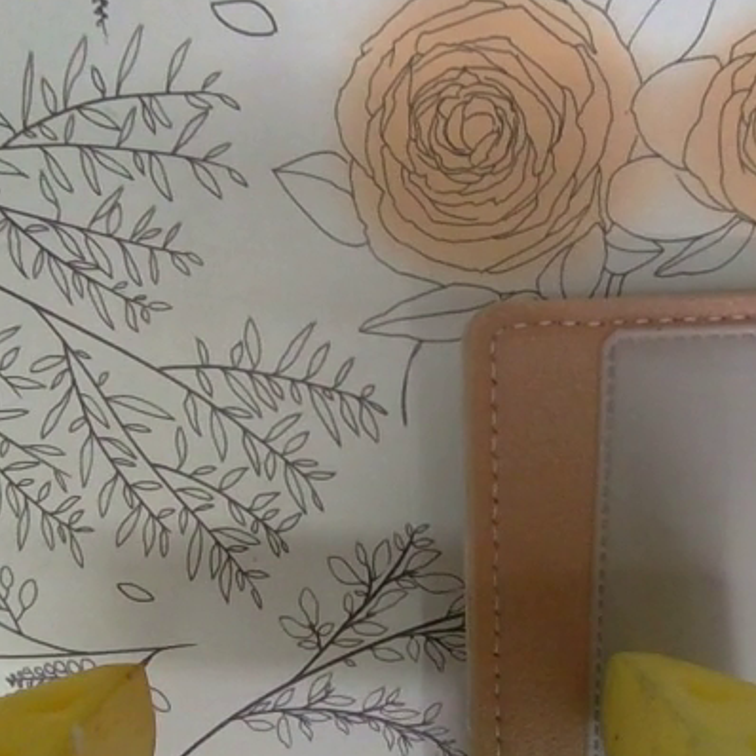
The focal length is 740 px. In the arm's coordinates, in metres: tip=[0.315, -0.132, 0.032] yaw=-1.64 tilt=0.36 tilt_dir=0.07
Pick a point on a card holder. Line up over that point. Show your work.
Card holder: at (713, 481)
Where the gripper would land: (382, 642)
Offset right in the image ≈ 0.045 m
Offset up in the image ≈ 0.024 m
Image right, in the arm's axes = (cos(yaw), sin(yaw)) = (cos(-1.64), sin(-1.64)) = (-0.069, -0.998)
Image up, in the arm's axes = (-sin(yaw), cos(yaw)) = (0.998, -0.069)
Move = offset right × image right + offset up × image up = 0.045 × (-0.069, -0.998) + 0.024 × (0.998, -0.069) = (0.021, -0.047) m
New position = tip + move = (0.315, -0.132) + (0.021, -0.047) = (0.336, -0.179) m
Distance to move = √(0.021² + (-0.047)²) = 0.051 m
Already lined up (within 0.02 m)? 0.051 ≥ 0.02, so no
